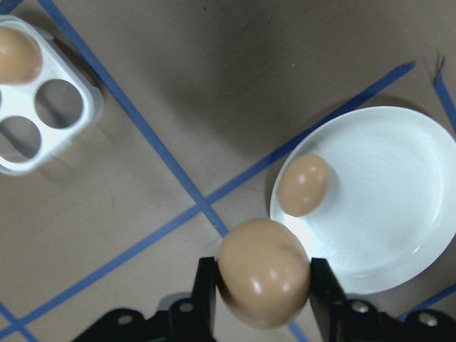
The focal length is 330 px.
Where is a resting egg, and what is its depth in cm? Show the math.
Location: (303, 186)
Opposite edges: (289, 214), (318, 156)
Apparent span = √((318 − 289)² + (214 − 156)²) = 65 px
Real span ≈ 5.8 cm
Distance = focal length × real span / apparent span = 330 × 5.8 / 65 = 29.4 cm
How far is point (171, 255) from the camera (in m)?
0.323
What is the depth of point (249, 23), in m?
0.269
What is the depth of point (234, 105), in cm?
28.6
